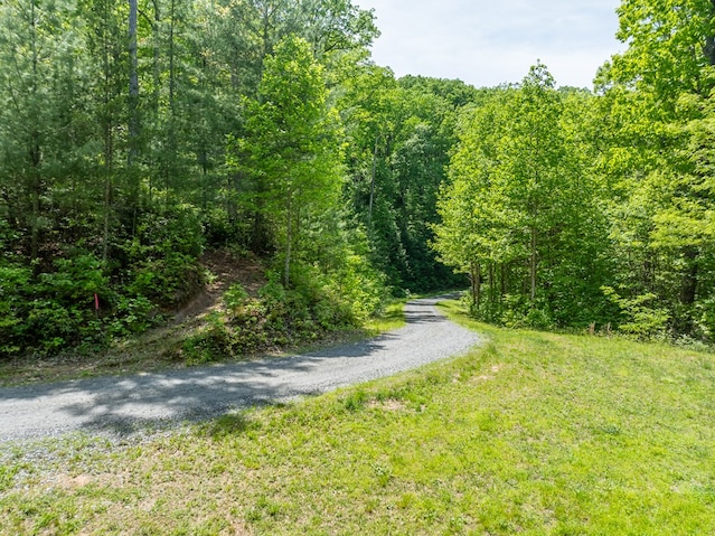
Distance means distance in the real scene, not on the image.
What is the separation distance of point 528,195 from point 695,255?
19.6 ft

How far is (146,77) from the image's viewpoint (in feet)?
51.9

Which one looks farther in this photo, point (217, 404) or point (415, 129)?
point (415, 129)

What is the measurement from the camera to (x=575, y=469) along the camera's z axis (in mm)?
5823

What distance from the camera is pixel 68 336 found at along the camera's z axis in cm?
1007

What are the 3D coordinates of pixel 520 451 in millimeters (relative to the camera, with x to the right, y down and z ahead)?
(2598, 2917, 6293)

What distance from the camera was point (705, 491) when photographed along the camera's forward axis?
527cm

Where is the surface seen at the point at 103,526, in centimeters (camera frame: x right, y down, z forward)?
(-272, 277, 425)

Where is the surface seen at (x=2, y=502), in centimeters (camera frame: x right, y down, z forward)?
(-388, 257, 434)

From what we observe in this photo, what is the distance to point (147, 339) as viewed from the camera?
1060 centimetres

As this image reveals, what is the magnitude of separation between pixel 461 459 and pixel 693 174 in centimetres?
1472

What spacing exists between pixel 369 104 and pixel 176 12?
1910cm

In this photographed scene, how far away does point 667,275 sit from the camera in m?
15.0

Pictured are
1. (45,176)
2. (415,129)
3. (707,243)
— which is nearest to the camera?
(45,176)

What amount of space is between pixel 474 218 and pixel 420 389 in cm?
1450

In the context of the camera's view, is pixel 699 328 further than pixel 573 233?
No

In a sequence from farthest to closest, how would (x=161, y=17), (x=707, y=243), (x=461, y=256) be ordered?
1. (x=461, y=256)
2. (x=161, y=17)
3. (x=707, y=243)

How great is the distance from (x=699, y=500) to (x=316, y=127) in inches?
505

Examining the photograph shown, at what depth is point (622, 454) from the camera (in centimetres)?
618

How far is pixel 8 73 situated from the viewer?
10490 mm

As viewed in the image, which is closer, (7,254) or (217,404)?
(217,404)

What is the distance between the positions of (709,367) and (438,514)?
9.16 m

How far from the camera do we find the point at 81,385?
784cm
